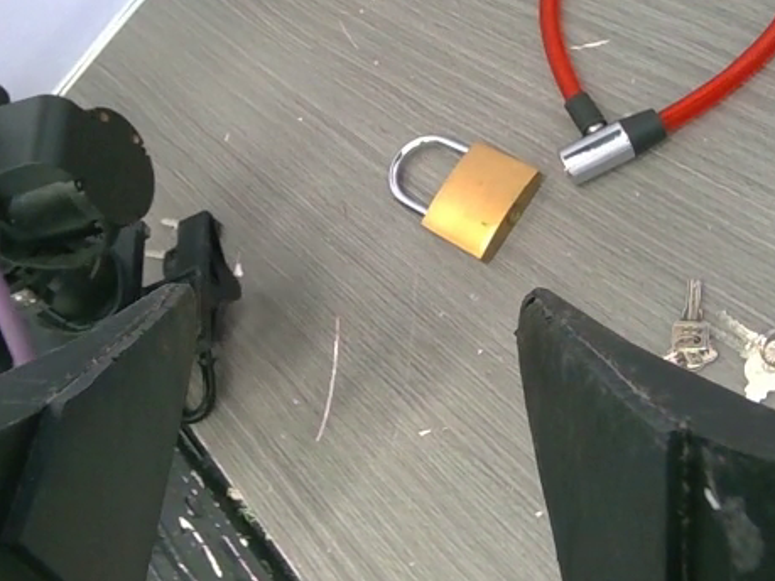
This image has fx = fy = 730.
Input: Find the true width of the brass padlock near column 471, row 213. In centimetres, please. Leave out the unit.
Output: 6.6
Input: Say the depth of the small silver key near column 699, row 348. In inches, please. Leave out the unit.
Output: 14.9
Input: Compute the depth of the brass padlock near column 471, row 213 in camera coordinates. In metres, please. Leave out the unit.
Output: 0.455
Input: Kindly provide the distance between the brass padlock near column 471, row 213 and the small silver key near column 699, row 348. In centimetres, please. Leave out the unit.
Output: 15.0
